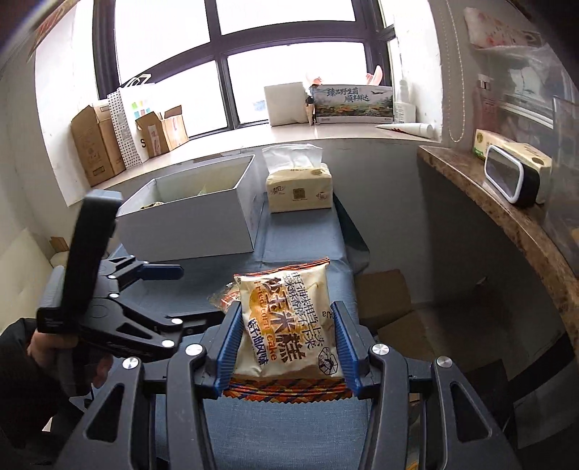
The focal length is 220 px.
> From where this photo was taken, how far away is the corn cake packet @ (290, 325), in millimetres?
100
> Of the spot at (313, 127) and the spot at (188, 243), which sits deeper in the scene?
spot at (313, 127)
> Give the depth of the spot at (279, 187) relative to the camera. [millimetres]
440
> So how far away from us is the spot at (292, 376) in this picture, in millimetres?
90
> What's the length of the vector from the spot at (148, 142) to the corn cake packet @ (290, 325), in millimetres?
1070
